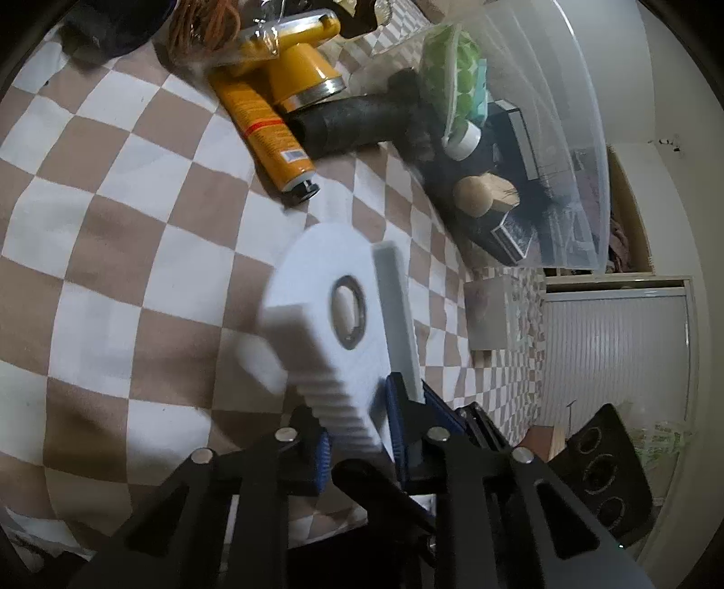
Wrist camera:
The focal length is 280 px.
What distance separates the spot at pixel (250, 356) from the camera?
around 4.9 inches
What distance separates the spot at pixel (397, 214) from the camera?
around 9.4 inches
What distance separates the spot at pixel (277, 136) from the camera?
around 5.0 inches
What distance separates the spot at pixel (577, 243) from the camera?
around 9.8 inches
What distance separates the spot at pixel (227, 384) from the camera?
around 4.5 inches
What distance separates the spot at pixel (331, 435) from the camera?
around 3.4 inches
